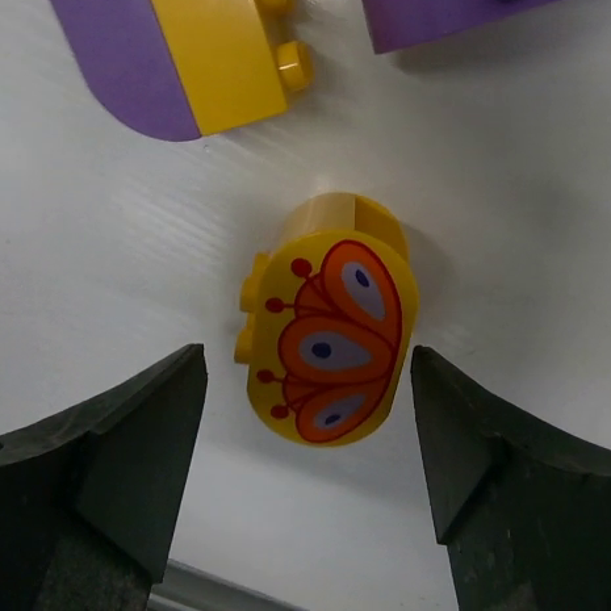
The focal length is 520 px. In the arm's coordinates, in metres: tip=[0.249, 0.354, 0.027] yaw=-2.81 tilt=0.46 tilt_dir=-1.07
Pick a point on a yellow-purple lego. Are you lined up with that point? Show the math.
Yellow-purple lego: at (192, 47)
Where the gripper would land: (306, 358)
Gap right in the picture ~ -0.018 m
Gap up in the picture ~ 0.081 m
Picture right, in the arm's axes = (cos(yaw), sin(yaw)) = (cos(-2.81), sin(-2.81)) = (-0.946, -0.326)
Picture up, in the arm's axes = (-sin(yaw), cos(yaw)) = (0.326, -0.946)
Move = gap right * picture right + gap up * picture up = -0.018 * (-0.946, -0.326) + 0.081 * (0.326, -0.946) = (0.043, -0.071) m
Goal = tip + move = (0.249, 0.354) + (0.043, -0.071) = (0.292, 0.283) m
Distance to move = sqrt(0.043**2 + (-0.071)**2) = 0.083 m
Lined up (within 0.02 m)? 0.083 >= 0.02, so no
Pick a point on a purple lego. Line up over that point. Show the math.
Purple lego: at (472, 8)
Where the gripper would land: (306, 358)
Gap right in the picture ~ 0.032 m
Gap up in the picture ~ 0.087 m
Picture right, in the arm's axes = (cos(yaw), sin(yaw)) = (cos(-2.81), sin(-2.81)) = (-0.946, -0.326)
Picture up, in the arm's axes = (-sin(yaw), cos(yaw)) = (0.326, -0.946)
Move = gap right * picture right + gap up * picture up = 0.032 * (-0.946, -0.326) + 0.087 * (0.326, -0.946) = (-0.002, -0.093) m
Goal = tip + move = (0.249, 0.354) + (-0.002, -0.093) = (0.247, 0.261) m
Distance to move = sqrt((-0.002)**2 + (-0.093)**2) = 0.093 m
Lined up before the move (within 0.02 m)? 0.093 >= 0.02, so no
